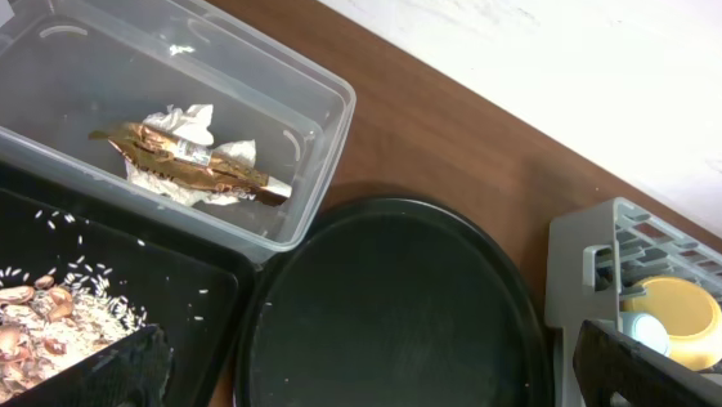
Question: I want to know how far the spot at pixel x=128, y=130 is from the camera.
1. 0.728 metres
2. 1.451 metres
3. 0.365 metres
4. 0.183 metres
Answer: 3.

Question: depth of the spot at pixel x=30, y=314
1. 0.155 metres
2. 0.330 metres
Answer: 2.

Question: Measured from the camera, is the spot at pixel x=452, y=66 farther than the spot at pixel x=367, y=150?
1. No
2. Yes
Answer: 2.

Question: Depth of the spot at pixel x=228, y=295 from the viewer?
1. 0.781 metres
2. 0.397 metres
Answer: 2.

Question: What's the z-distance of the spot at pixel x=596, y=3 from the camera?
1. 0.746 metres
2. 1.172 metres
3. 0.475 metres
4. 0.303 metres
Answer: 3.

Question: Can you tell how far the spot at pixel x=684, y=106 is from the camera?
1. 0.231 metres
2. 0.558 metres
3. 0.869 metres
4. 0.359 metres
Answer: 2.

